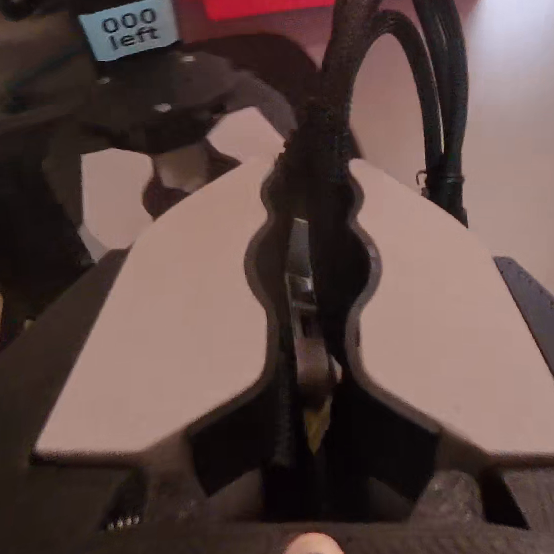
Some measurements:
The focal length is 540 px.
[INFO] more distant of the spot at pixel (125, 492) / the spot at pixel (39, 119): the spot at pixel (39, 119)
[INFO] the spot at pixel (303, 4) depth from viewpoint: 43.5 centimetres
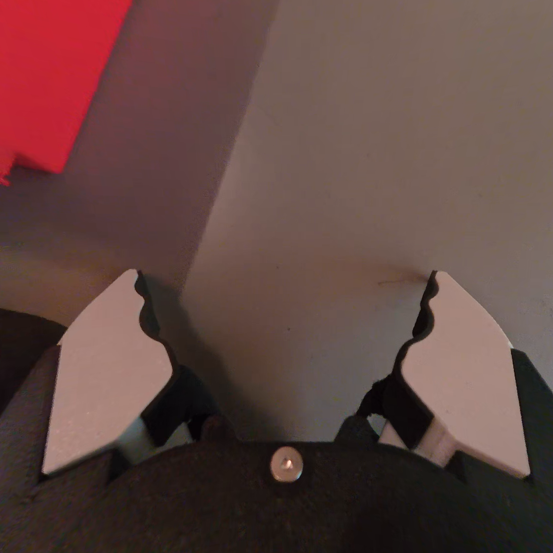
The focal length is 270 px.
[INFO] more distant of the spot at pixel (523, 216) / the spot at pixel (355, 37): the spot at pixel (355, 37)
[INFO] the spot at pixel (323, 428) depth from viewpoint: 12.3 centimetres
